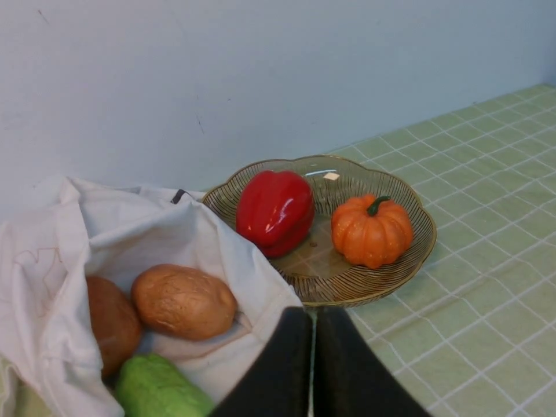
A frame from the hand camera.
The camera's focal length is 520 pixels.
### Give me the depth of point (8, 339). I need it in m. Digits only.
0.441

### At what distance from the camera does point (384, 178) appear (m)? Digits only.
0.609

### Tell me how far it is between point (551, 179) and point (123, 280). I need it in m. Digits only.
0.577

### Next: point (329, 193) or point (508, 295), which is closer to the camera?
point (508, 295)

### How much farther from the camera is point (551, 179) than point (123, 280) (m)? Digits only.
0.249

### Is point (449, 370) less than 0.3 m out from the lens? True or false?
false

